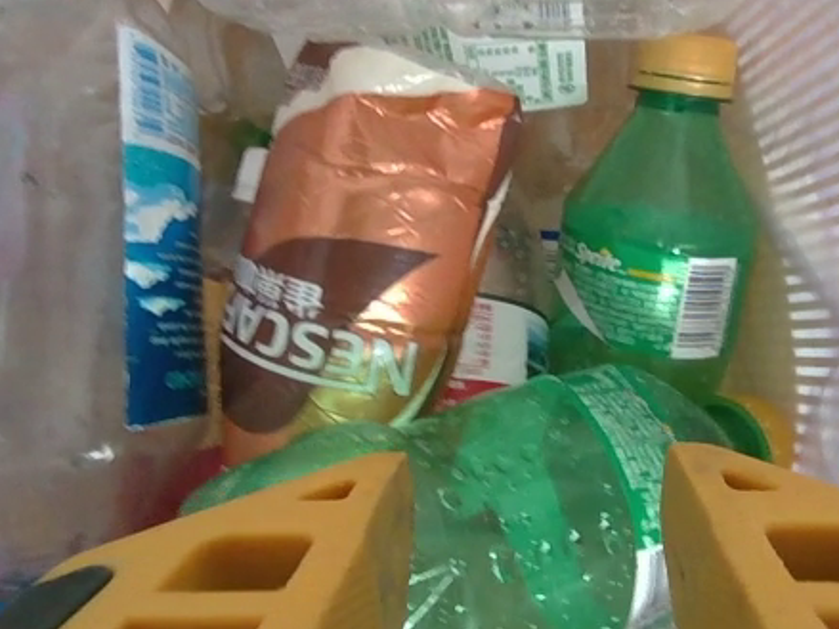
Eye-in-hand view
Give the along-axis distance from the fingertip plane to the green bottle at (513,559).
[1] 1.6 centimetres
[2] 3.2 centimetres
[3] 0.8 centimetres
[2] 3.2 centimetres

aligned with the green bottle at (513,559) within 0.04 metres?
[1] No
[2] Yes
[1] No

